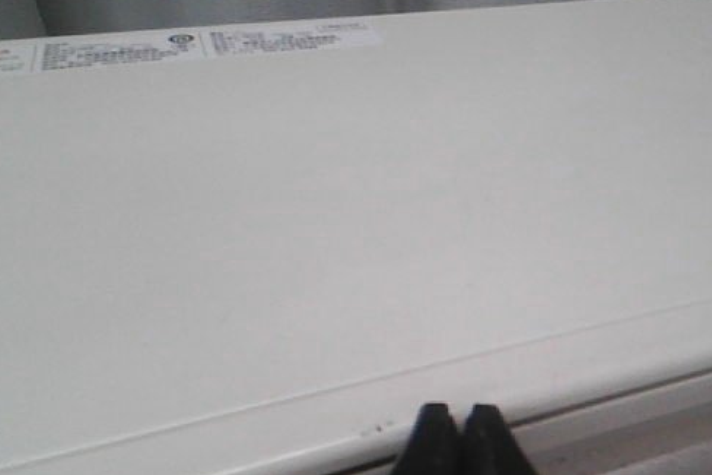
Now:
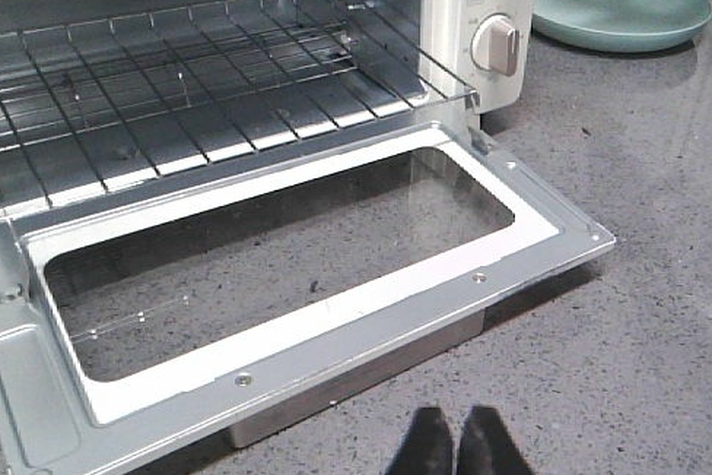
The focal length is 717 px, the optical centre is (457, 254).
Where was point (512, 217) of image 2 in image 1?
out of view
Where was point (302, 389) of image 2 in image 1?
out of view
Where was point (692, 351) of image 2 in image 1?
out of view
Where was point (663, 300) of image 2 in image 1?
out of view
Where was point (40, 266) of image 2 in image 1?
out of view
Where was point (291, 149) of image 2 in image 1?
out of view
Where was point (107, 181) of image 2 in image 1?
out of view
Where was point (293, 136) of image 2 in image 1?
out of view
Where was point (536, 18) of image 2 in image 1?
out of view
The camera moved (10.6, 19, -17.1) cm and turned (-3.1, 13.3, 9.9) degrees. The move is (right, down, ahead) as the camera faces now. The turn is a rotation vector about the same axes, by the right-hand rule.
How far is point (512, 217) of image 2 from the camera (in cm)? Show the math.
Same point in image 1: out of view, so can't triangulate
Estimated depth ~ 39.6 cm
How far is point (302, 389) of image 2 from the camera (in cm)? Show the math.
Same point in image 1: out of view, so can't triangulate
Estimated depth ~ 29.8 cm
